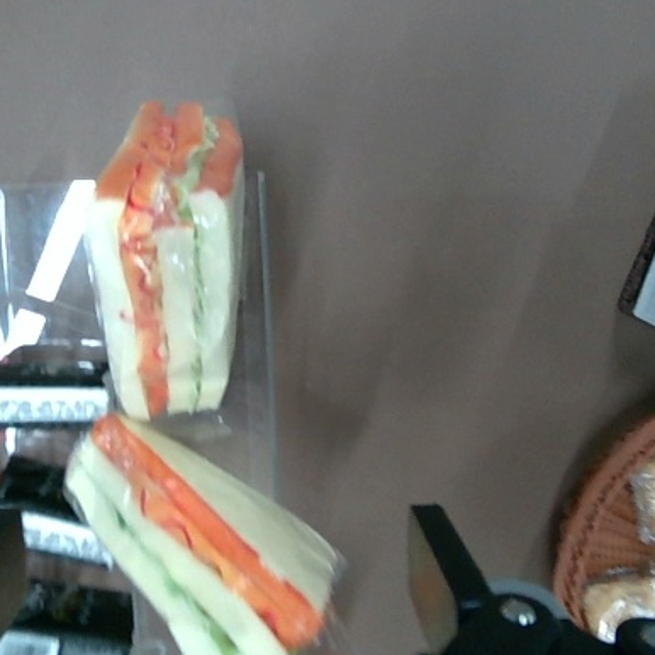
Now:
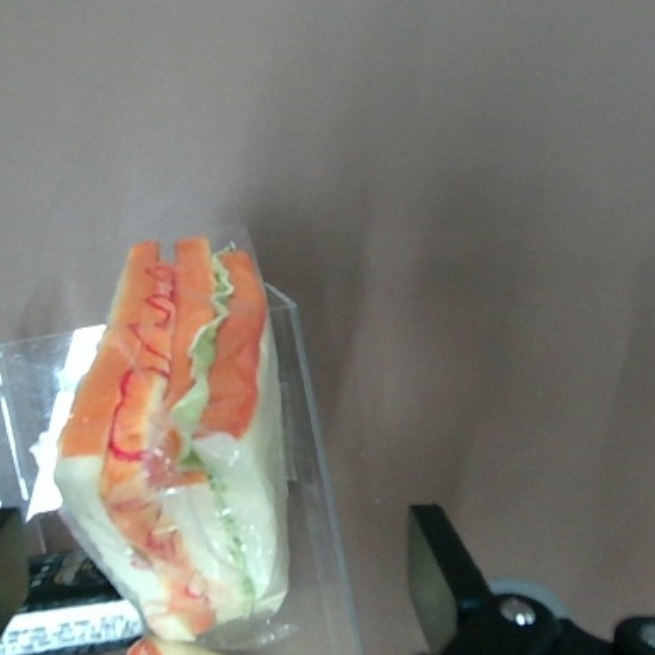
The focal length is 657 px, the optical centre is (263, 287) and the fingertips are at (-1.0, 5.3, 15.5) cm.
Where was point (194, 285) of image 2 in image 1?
[190, 129]
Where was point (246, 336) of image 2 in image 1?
[227, 160]
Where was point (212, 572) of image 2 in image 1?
[177, 337]
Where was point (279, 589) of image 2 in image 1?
[219, 373]
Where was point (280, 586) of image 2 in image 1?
[221, 370]
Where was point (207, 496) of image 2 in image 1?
[191, 245]
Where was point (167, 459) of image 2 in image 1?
[164, 212]
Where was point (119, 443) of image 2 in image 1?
[134, 199]
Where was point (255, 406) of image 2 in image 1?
[231, 189]
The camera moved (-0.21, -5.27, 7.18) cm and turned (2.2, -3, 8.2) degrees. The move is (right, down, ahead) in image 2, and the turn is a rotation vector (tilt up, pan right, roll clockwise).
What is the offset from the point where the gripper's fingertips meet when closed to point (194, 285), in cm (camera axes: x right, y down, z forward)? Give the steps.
Match in image 1: (190, 129)
Lens distortion: small
Corrected for the turn = (190, 129) rotated by (-2.2, 3, -8.2) degrees = (205, 166)
Parallax in y = 166 - 285 = -119 px
Pixels from centre = 166 - 287 = -121 px
Depth = (focal length * move down - pixels from centre * move ahead) / parallax = (657 * (-5.27) - (-121) * 7.18) / (-119) = (-3462.39 - (-868.78)) / (-119) = -2593.61 / (-119) = 21.8 cm
Right of the camera = (x - centre x) * depth / focal length = (194 - 263) * 21.8 / 657 = -2.3 cm
Down from the camera = (y - centre y) * depth / focal length = (285 - 287) * 21.8 / 657 = -0.1 cm
From the fingertips = (right, down, depth) - fingertips = (-2.3, -0.1, 21.8) - (-1.0, 5.3, 15.5) = (-1.3, -5.4, 6.3) cm
Between the fingers? no
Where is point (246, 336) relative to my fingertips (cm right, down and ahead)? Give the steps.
Match in image 1: (227, 160)
Lens distortion: small
Corrected for the turn = (227, 160) rotated by (-2.2, 3, -8.2) degrees = (246, 190)
Parallax in y = 190 - 336 = -146 px
Pixels from centre = 190 - 287 = -97 px
Depth = (focal length * move down - pixels from centre * move ahead) / parallax = (657 * (-5.27) - (-97) * 7.18) / (-146) = (-3462.39 - (-696.46)) / (-146) = -2765.93 / (-146) = 18.9 cm
Right of the camera = (x - centre x) * depth / focal length = (246 - 263) * 18.9 / 657 = -0.5 cm
Down from the camera = (y - centre y) * depth / focal length = (336 - 287) * 18.9 / 657 = 1.4 cm
From the fingertips = (right, down, depth) - fingertips = (-0.5, 1.4, 18.9) - (-1.0, 5.3, 15.5) = (0.5, -3.9, 3.4) cm
Between the fingers? no
